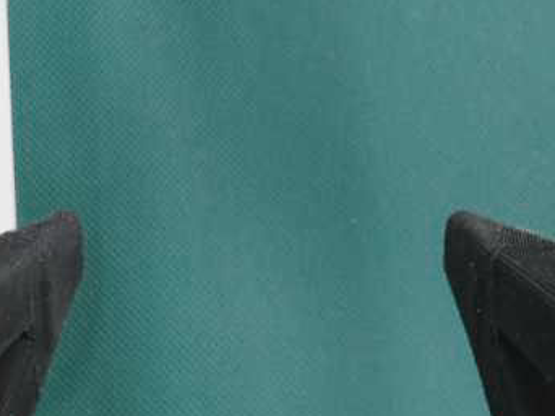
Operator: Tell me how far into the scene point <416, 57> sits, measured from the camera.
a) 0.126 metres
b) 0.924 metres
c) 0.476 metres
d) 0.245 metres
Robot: d) 0.245 metres
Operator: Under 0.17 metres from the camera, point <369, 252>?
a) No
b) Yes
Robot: a) No
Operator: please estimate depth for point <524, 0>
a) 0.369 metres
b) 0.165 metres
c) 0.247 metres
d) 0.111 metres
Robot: c) 0.247 metres
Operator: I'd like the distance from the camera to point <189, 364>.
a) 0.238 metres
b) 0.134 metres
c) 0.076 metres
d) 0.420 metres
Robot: a) 0.238 metres
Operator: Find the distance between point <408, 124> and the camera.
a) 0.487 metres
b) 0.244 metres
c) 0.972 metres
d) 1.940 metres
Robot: b) 0.244 metres
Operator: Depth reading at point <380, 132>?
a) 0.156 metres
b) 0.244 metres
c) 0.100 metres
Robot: b) 0.244 metres
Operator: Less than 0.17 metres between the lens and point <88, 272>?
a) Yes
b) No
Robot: b) No
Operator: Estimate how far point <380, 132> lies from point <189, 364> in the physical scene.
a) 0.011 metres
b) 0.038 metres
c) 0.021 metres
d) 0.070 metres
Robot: d) 0.070 metres
